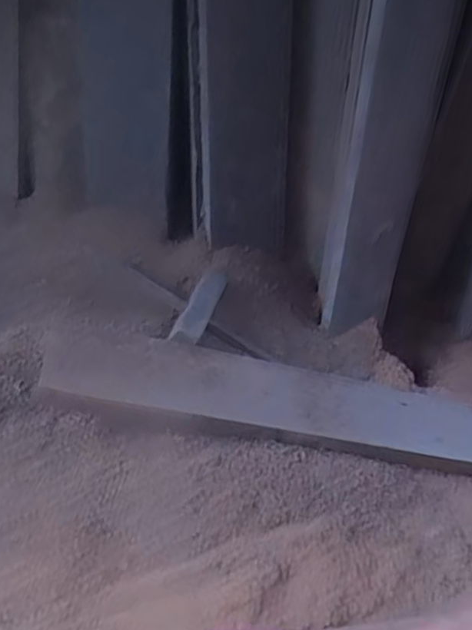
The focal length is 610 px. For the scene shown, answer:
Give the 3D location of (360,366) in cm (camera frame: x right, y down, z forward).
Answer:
(20.8, 8.7, 101.0)

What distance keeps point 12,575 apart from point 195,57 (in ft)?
2.213

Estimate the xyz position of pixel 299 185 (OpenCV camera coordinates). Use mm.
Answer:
(101, -205, 959)

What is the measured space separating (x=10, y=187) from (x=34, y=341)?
0.882 ft

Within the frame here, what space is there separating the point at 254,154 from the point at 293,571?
0.568 metres

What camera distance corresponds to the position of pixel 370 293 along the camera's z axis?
102.9 cm

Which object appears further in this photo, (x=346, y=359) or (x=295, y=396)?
(x=346, y=359)

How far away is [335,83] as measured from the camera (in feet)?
2.647

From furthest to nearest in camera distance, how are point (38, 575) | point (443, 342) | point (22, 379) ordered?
point (443, 342) → point (22, 379) → point (38, 575)

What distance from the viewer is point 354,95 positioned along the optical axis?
832mm

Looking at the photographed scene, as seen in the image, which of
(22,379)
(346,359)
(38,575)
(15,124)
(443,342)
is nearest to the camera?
(38,575)

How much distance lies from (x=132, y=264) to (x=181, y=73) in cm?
26.9

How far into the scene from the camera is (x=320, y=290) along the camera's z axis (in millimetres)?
1071

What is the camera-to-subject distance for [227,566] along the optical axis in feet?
2.313

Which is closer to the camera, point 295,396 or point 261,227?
point 295,396

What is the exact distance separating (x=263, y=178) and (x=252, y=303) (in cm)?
19.1

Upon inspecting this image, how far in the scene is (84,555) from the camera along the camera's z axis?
708 mm

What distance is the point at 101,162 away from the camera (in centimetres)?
91.5

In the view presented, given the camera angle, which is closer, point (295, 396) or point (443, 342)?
point (295, 396)

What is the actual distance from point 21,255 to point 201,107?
33.7cm

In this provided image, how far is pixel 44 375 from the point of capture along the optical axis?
0.712 meters

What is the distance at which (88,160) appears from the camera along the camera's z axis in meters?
0.920

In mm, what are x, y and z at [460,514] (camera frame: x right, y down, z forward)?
(332, 296, 898)
